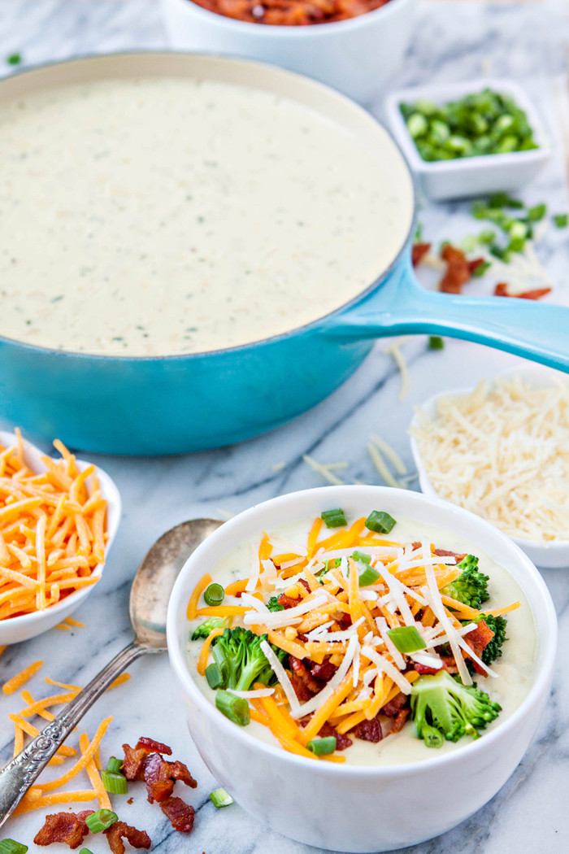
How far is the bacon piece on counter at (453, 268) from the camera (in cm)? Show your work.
Opposite edges: (450, 243), (446, 293)
True size ≈ 2.3 cm
Apparent size = √((450 − 446)² + (293 − 243)²) = 50 px
Focal length ≈ 2230 px
Distance = focal length × true size / apparent size = 2230 × 2.3 / 50 = 102.6 cm
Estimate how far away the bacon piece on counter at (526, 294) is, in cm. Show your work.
Opposite edges: (494, 288), (548, 293)
True size ≈ 2.5 cm
Apparent size = √((548 − 494)² + (293 − 288)²) = 54 px
Distance = focal length × true size / apparent size = 2230 × 2.5 / 54 = 103.2 cm
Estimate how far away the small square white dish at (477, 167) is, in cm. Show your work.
Opposite edges: (395, 139), (547, 140)
True size ≈ 7.5 cm
Apparent size = √((547 − 395)² + (140 − 139)²) = 152 px
Distance = focal length × true size / apparent size = 2230 × 7.5 / 152 = 110.0 cm
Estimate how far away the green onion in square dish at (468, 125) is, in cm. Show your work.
Opposite edges: (407, 129), (526, 115)
True size ≈ 6.1 cm
Apparent size = √((526 − 407)² + (129 − 115)²) = 120 px
Distance = focal length × true size / apparent size = 2230 × 6.1 / 120 = 113.4 cm
